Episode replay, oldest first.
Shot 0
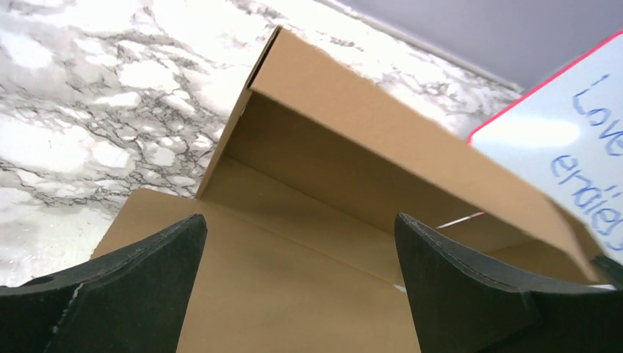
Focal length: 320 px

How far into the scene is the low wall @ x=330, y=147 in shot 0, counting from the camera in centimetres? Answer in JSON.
{"estimate_cm": 28.0}
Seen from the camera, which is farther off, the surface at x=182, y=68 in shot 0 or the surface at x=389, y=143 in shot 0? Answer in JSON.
{"estimate": "surface at x=182, y=68 in shot 0"}
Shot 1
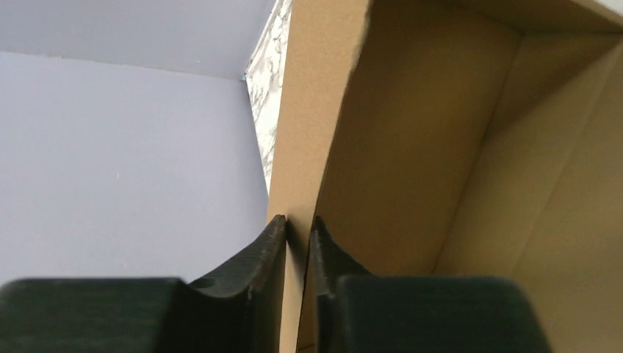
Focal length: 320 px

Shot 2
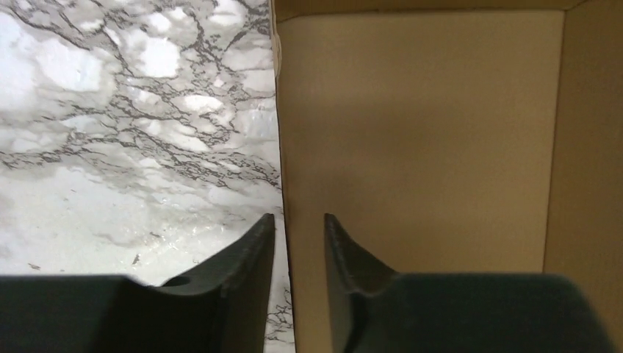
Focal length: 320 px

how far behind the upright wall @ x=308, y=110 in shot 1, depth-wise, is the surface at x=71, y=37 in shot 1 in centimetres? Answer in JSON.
{"estimate_cm": 44.1}
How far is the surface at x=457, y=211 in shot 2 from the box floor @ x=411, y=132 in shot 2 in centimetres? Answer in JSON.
{"estimate_cm": 6.2}
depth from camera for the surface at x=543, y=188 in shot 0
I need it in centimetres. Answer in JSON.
{"estimate_cm": 53.5}
